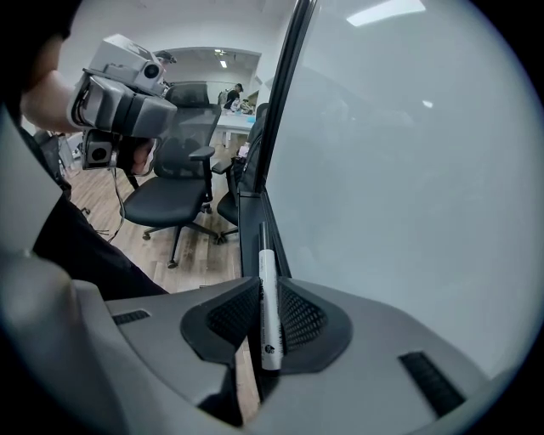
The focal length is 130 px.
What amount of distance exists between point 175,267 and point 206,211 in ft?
2.032

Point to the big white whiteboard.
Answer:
(409, 169)

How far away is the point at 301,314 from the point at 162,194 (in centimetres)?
95.4

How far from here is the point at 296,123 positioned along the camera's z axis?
12.7 centimetres

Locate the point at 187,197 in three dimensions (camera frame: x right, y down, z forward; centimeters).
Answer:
(-52.0, -11.5, 69.5)

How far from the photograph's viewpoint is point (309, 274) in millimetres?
106

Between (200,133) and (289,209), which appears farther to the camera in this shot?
(200,133)

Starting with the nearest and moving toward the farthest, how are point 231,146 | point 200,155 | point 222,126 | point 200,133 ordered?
point 200,155, point 200,133, point 222,126, point 231,146

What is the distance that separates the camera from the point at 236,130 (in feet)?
3.551

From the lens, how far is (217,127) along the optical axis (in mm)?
1003

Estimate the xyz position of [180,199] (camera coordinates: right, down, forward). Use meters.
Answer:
(-0.554, -0.104, 0.672)

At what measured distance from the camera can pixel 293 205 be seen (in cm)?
13.7

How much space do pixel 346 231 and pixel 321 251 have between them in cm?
2.8

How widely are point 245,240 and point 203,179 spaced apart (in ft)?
2.920

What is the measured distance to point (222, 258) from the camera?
95.6 cm

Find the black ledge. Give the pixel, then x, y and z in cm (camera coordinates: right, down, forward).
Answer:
[251, 223], at (-3.1, 1.1, 18.0)

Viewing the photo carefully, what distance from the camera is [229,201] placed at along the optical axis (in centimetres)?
75.9

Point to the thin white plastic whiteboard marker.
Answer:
[269, 327]

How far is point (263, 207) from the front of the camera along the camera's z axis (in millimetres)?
209

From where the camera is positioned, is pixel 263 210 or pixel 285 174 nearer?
pixel 285 174
